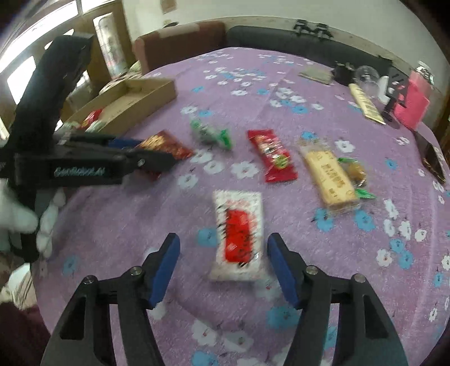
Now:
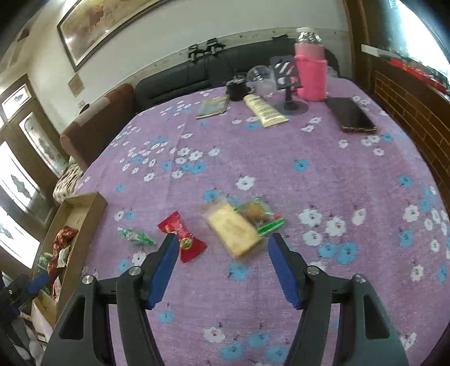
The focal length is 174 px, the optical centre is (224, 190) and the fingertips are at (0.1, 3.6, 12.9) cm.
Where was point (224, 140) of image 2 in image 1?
[327, 104]
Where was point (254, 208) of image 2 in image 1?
[357, 169]
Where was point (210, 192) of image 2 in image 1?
[309, 134]
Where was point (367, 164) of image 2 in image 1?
[434, 201]
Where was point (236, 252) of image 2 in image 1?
[332, 198]
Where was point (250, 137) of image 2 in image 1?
[351, 115]
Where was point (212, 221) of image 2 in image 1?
[311, 157]
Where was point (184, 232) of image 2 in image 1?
[282, 149]
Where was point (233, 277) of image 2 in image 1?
[316, 224]
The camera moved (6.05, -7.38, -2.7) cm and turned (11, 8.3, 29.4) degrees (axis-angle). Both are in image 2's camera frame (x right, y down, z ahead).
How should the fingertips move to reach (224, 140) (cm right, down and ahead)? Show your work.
Same point in image 1: (327, 104)
Lens distortion: too large to triangulate
Depth ≈ 31.8 cm
Right of the camera ≈ 0.1 cm
Down from the camera ≈ -9.4 cm
Offset = (right, down, depth) − fingertips = (0.1, -9.4, 31.8) − (0.1, 3.6, 12.9) = (0.0, -13.0, 18.9) cm
Would closing now pinch that exact spot? no
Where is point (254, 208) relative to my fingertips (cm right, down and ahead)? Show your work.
Same point in image 1: (357, 169)
Lens distortion: too large to triangulate
Depth ≈ 18.9 cm
Right of the camera = (x − centre x) × depth ÷ focal length = (254 − 224) × 18.9 ÷ 174 = 3.3 cm
Down from the camera = (y − centre y) × depth ÷ focal length = (208 − 190) × 18.9 ÷ 174 = 2.0 cm
Offset = (right, down, depth) − fingertips = (3.3, 2.0, 18.9) − (0.1, 3.6, 12.9) = (3.2, -1.6, 6.0) cm
Would closing now pinch that exact spot? no
